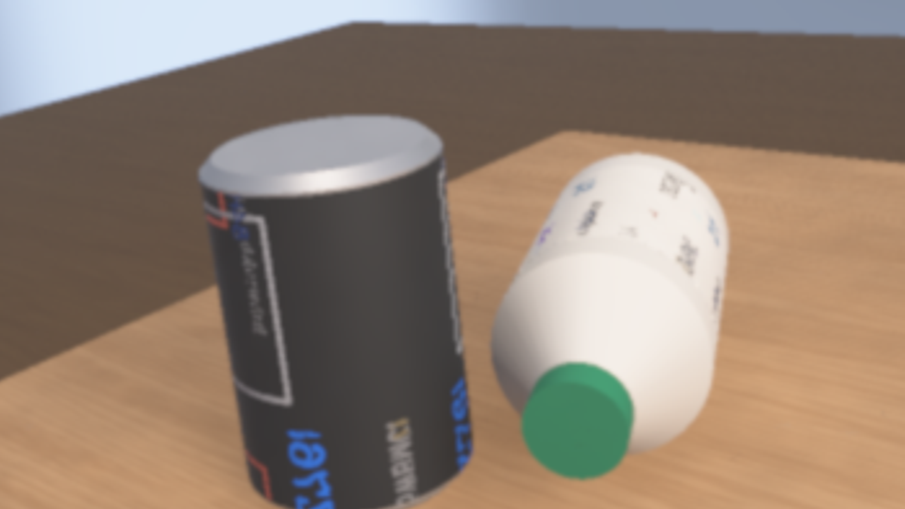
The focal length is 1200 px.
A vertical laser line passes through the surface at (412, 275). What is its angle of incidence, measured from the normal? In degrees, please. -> 90
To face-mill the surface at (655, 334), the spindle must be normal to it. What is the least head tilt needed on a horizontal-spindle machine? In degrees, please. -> 29
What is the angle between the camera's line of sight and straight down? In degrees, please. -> 70
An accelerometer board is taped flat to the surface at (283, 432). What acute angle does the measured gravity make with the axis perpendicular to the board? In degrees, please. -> 90
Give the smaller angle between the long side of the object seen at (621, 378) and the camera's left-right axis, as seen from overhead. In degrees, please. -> 75
